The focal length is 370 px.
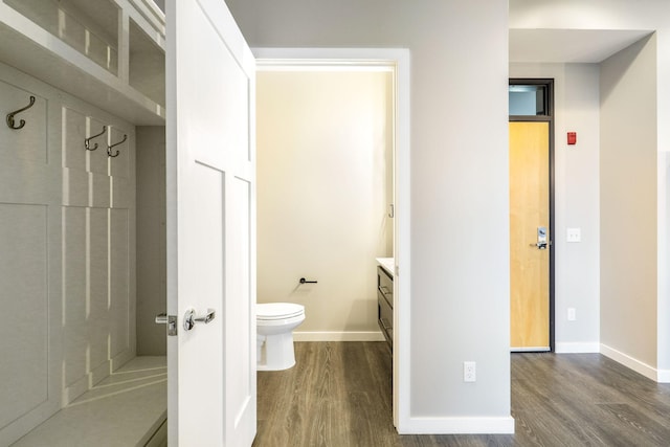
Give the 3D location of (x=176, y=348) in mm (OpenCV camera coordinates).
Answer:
(-438, 344, 1009)

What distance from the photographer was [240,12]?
2.01 meters

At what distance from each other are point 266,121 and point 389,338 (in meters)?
2.28

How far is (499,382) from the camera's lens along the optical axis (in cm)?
203

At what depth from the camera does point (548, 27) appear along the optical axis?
8.50 ft

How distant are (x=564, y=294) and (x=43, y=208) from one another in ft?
12.0

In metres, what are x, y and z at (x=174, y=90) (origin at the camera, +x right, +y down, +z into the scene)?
(-0.44, -0.37, 1.00)

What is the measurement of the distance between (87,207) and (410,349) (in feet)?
5.73

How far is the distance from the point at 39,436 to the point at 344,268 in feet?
8.49

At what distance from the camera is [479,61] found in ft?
6.63

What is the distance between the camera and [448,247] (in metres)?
2.04

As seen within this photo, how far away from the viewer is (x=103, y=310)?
1.69 meters

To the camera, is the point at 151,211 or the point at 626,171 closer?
the point at 151,211

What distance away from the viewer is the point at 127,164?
189 cm

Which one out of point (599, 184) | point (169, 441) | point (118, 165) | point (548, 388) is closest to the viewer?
point (169, 441)

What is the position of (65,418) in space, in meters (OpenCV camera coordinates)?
(-1.01, 0.73, 1.36)

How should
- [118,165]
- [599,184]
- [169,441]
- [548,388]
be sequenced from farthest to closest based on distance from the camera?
[599,184], [548,388], [118,165], [169,441]

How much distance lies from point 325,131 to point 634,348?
313cm

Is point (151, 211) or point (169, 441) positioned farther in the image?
point (151, 211)

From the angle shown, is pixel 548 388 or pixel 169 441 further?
pixel 548 388

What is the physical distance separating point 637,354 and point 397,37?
9.68 feet

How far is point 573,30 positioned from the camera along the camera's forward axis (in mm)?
2617

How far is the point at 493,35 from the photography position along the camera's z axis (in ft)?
6.61
